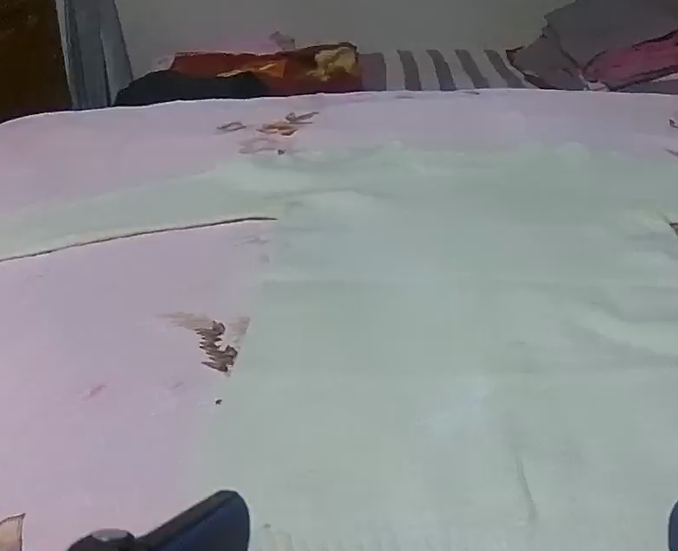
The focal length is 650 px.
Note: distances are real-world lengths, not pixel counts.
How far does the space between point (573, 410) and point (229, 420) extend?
0.730ft

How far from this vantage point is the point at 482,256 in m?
0.54

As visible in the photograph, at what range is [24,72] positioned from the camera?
218.0cm

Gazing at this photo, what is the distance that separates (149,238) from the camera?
2.017 feet

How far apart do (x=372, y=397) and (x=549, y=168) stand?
0.39 metres

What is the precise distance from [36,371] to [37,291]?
11.9 centimetres

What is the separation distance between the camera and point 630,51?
5.203 ft

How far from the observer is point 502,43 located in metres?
2.19

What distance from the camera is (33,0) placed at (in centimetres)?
204.4

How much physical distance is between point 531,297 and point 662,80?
1.36 metres

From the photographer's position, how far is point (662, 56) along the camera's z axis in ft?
5.08

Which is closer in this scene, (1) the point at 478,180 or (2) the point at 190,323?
(2) the point at 190,323

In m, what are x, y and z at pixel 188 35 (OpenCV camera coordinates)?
(-0.572, -0.870, 2.193)

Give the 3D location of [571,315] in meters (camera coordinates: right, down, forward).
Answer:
(0.173, 0.029, 0.462)

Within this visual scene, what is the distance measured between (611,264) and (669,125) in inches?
15.80

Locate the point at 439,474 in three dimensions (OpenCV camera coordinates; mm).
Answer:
(56, 114, 355)

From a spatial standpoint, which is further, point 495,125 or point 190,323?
point 495,125

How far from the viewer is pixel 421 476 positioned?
1.166 ft

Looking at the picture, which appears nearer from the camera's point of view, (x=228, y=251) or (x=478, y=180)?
(x=228, y=251)

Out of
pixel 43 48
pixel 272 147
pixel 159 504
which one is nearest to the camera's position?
pixel 159 504

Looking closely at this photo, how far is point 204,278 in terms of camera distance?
0.55m

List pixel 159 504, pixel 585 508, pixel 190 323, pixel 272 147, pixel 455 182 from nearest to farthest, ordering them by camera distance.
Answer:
pixel 585 508
pixel 159 504
pixel 190 323
pixel 455 182
pixel 272 147

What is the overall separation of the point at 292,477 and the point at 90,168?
553mm
